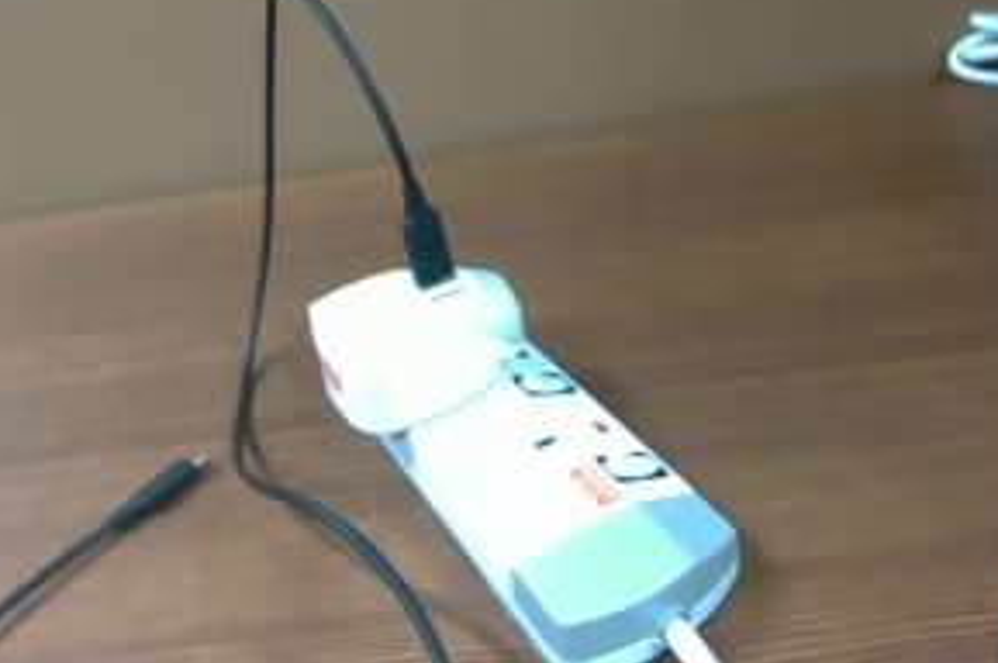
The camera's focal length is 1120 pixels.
To grasp the socket, the gripper must open about 65 millimetres.
